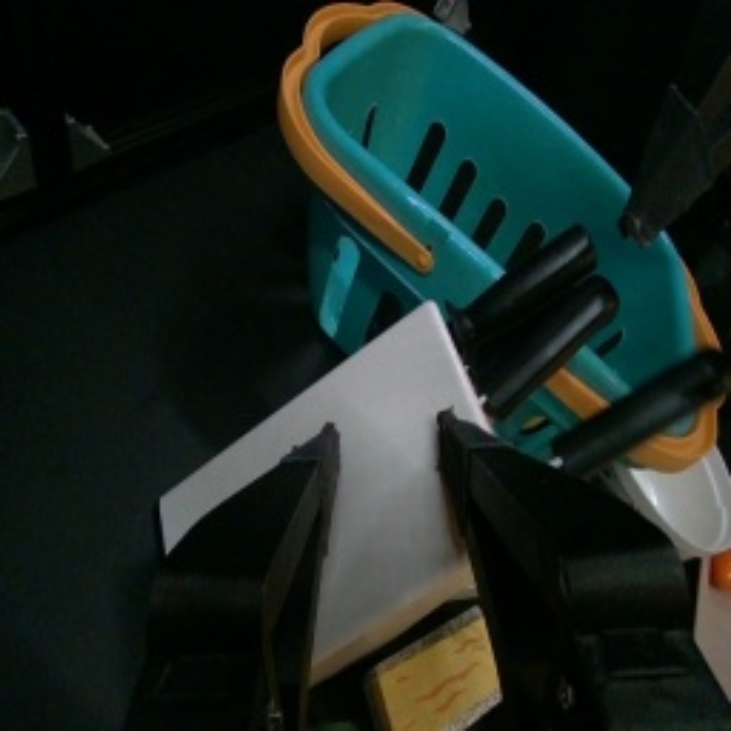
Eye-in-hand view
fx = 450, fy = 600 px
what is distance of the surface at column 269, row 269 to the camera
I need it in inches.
13 in

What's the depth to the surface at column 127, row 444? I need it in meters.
0.24 m

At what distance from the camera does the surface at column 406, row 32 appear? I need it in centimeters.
30 cm

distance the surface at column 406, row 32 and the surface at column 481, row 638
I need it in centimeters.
28 cm

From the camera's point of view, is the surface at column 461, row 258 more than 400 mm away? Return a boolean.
False

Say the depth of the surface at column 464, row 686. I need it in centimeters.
20 cm

